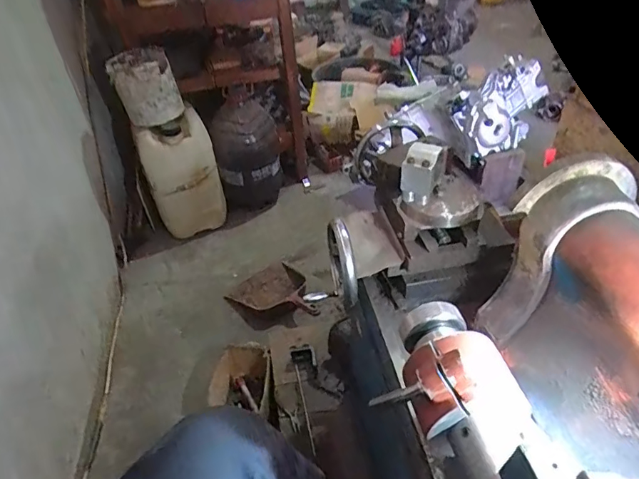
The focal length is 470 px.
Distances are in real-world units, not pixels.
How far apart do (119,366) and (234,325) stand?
1.158ft

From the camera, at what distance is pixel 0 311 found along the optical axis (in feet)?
3.060

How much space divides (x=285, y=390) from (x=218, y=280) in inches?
22.94

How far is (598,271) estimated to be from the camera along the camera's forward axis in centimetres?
43.2

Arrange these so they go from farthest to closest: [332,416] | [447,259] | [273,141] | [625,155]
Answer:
[273,141], [332,416], [625,155], [447,259]

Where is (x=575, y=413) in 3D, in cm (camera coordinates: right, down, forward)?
(25.8, 17.5, 47.3)

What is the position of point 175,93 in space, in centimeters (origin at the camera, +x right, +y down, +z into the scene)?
(-48.1, -48.6, 156.1)

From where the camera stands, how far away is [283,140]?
192.2 cm

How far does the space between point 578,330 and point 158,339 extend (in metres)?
1.225

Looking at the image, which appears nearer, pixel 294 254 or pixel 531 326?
pixel 531 326

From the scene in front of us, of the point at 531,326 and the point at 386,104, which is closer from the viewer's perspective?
the point at 531,326

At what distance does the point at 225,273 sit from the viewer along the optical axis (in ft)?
5.258

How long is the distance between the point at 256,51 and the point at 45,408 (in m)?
1.561

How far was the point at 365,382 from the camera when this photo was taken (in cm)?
102.5

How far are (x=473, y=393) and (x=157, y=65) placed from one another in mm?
1528

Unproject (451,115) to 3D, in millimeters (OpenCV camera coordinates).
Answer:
(478, -450, 1696)

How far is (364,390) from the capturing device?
102.1 centimetres

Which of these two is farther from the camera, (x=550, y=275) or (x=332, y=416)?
(x=332, y=416)

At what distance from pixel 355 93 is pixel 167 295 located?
131.0 cm

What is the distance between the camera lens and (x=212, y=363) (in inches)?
47.74

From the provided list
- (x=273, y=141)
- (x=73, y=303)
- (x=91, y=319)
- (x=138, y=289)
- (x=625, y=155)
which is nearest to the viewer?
(x=625, y=155)

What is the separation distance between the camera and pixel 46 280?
3.524ft

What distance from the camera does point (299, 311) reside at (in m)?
1.451
